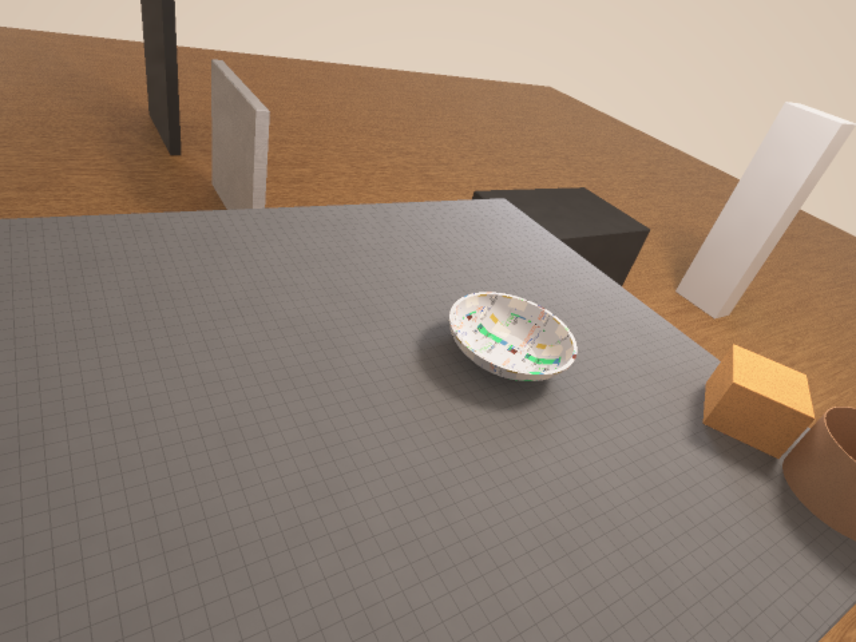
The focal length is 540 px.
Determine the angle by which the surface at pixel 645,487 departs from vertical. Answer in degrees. 90°
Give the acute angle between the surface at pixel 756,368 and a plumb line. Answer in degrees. 90°
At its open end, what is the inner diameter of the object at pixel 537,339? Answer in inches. 7in
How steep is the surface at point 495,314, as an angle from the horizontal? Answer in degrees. 39°
